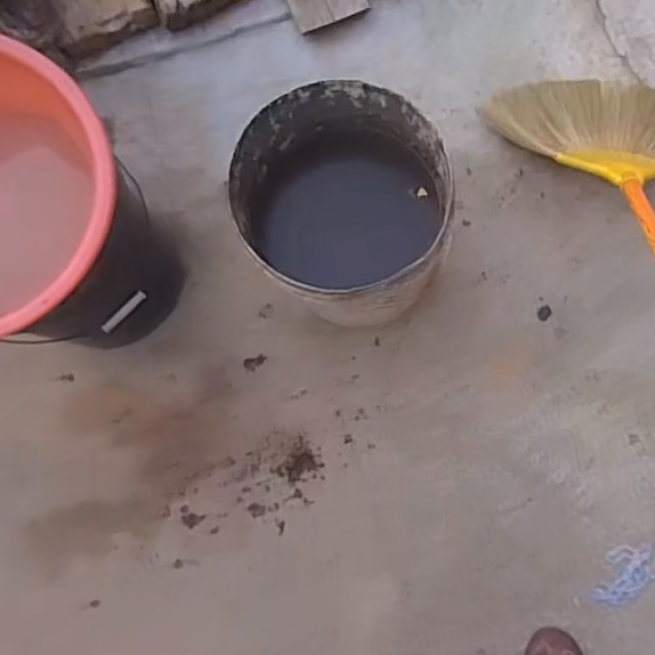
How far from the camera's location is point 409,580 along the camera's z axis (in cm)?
109.9

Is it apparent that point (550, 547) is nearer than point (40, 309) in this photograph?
No

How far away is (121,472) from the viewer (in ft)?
3.74

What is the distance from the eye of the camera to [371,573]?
1103 mm

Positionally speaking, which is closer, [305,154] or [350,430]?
[305,154]

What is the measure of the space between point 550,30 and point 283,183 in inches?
24.56

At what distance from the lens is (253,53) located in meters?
1.22

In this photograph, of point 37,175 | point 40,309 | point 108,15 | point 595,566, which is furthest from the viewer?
point 108,15

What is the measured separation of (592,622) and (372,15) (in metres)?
1.10

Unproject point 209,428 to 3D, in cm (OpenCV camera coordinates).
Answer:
(-19.1, 16.3, 115.8)

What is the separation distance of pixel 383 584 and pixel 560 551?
0.929ft

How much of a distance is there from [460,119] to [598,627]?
865mm

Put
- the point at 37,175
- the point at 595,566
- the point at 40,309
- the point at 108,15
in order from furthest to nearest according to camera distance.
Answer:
1. the point at 108,15
2. the point at 595,566
3. the point at 37,175
4. the point at 40,309

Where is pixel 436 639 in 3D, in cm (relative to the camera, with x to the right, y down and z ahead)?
(17.1, 47.9, 107.8)

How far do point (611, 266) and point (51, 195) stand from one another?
877 mm

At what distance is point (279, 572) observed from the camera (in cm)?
110.5

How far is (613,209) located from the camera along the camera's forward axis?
3.779 feet

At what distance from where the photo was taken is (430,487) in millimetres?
1114

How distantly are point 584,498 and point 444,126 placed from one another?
67.9cm

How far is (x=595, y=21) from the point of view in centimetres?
121.5

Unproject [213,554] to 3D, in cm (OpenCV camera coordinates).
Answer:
(-17.6, 35.4, 112.3)

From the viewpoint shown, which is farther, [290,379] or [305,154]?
[290,379]

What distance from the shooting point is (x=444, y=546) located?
3.603ft
